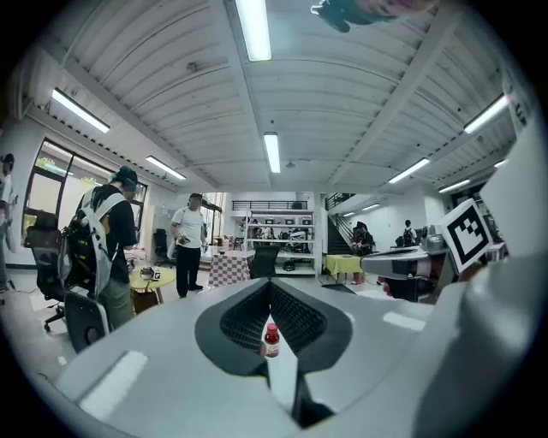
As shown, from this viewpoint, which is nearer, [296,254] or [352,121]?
[352,121]

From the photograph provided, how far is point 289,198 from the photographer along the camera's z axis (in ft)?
18.941

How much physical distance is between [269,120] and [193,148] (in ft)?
5.864

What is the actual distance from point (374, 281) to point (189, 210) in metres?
4.353

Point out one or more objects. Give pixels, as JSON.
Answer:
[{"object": "bottle", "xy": [271, 340]}]

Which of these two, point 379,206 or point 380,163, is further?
point 379,206

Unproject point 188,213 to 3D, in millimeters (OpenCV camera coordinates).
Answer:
(-1328, -44, 1887)

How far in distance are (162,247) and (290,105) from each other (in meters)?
4.859

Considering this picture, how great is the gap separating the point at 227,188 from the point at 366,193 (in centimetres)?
495.0

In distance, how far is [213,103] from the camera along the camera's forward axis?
1408mm

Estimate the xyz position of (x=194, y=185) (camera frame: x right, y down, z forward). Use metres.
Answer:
(-2.925, -1.194, 4.484)

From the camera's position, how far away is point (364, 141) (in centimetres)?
190.8

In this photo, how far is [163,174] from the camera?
11.296ft

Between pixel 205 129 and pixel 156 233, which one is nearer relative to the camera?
pixel 205 129

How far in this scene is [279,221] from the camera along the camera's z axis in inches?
156.60

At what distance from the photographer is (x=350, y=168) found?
3.007 meters

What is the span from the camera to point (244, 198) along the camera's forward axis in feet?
19.457

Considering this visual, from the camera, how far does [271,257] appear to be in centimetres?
217.0
